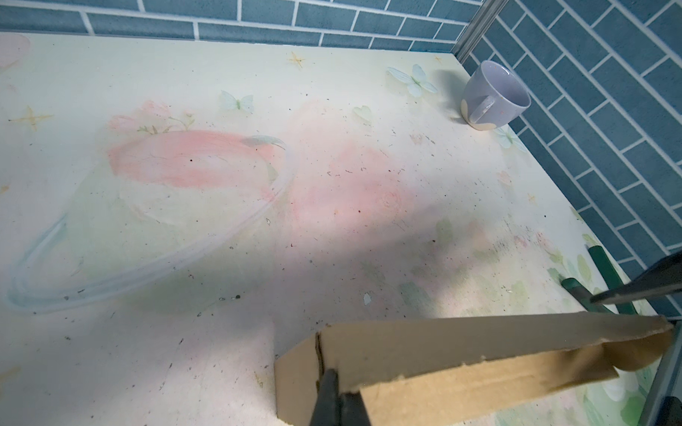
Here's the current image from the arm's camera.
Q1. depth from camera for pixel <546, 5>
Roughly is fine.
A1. 58 cm

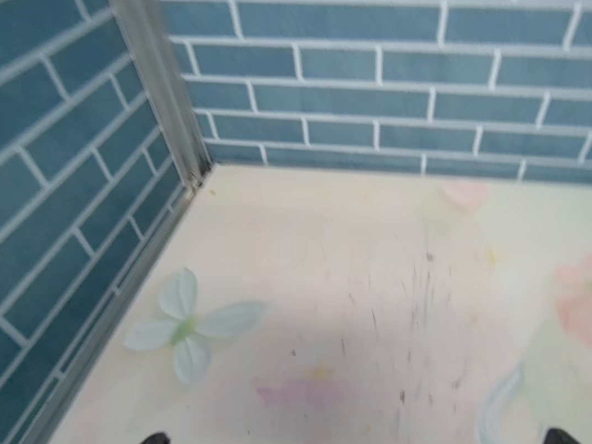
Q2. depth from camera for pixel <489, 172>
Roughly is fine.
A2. 46 cm

